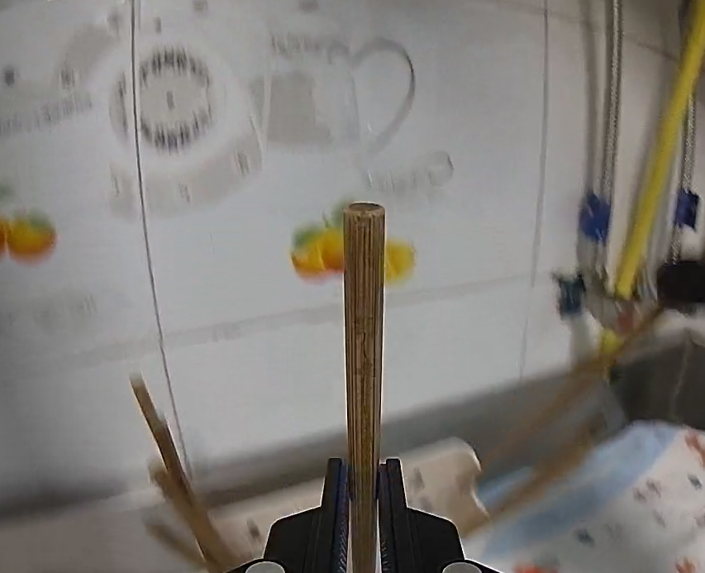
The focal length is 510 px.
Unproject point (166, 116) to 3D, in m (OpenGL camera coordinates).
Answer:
(-0.118, 0.111, -0.298)

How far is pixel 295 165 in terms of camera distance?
1.127 feet

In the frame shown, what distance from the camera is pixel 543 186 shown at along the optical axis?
1.427 ft

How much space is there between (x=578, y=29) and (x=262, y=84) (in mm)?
300

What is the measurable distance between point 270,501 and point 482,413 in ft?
0.761

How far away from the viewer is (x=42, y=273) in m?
0.291

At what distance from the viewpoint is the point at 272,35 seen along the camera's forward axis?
12.14 inches

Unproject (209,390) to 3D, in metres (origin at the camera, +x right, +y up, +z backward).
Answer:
(-0.107, -0.076, -0.365)

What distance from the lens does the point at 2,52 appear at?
0.238m

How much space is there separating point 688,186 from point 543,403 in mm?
291

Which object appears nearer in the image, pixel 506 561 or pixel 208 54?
pixel 208 54

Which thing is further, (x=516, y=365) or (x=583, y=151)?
(x=516, y=365)

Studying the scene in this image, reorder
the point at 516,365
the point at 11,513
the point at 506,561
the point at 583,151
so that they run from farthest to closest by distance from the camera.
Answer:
the point at 516,365, the point at 583,151, the point at 506,561, the point at 11,513

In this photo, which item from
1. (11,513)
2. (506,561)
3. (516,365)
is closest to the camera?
(11,513)

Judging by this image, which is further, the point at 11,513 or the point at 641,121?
the point at 641,121

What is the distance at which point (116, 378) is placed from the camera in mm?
332

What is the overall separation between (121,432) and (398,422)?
9.28 inches

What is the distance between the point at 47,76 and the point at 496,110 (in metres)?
0.334

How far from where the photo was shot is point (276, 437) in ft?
1.315

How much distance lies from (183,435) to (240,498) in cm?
6.7

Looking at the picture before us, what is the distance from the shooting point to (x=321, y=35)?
0.321m

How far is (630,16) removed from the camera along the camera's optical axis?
1.368ft

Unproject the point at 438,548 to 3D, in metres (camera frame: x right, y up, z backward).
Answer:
(0.016, -0.049, -0.085)
